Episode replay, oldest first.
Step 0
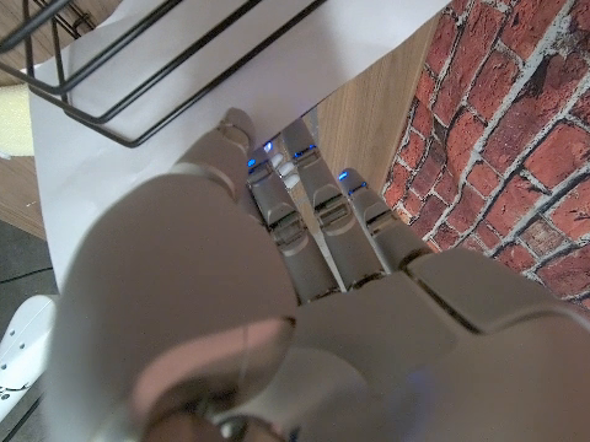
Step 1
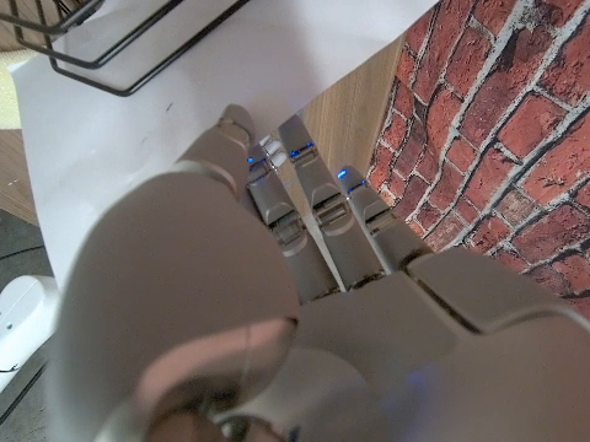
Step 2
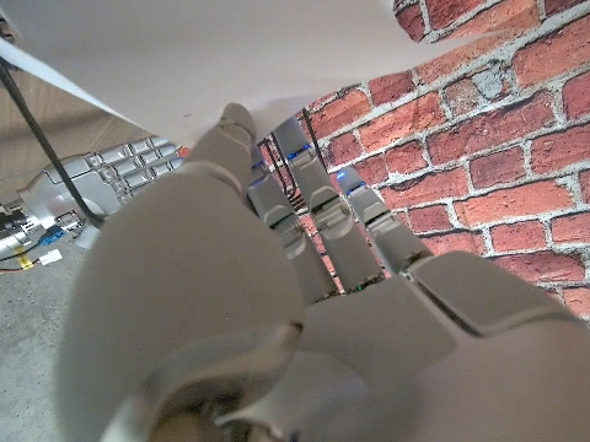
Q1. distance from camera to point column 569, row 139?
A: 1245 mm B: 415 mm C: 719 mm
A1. B

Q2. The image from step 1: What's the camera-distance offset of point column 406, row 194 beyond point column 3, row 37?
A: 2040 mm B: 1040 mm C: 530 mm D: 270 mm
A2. C

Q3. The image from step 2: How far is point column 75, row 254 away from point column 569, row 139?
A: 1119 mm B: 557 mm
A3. A

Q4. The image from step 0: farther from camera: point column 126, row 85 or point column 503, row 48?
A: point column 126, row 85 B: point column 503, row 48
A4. B

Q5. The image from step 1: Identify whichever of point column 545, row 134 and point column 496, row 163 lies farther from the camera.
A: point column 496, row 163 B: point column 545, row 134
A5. A

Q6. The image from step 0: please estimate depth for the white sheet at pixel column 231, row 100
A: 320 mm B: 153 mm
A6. B

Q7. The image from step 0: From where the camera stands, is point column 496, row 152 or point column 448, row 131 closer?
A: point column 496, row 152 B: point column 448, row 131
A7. A

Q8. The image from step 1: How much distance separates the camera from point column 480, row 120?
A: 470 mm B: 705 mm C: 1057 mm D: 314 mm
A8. A

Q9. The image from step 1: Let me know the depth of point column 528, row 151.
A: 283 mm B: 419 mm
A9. B

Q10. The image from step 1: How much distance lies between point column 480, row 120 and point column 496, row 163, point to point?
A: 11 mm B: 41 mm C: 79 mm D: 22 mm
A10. C

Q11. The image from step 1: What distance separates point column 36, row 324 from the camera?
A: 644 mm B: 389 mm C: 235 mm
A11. B

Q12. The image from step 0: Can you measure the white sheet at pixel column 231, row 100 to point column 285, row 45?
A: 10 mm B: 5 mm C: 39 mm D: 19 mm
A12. C

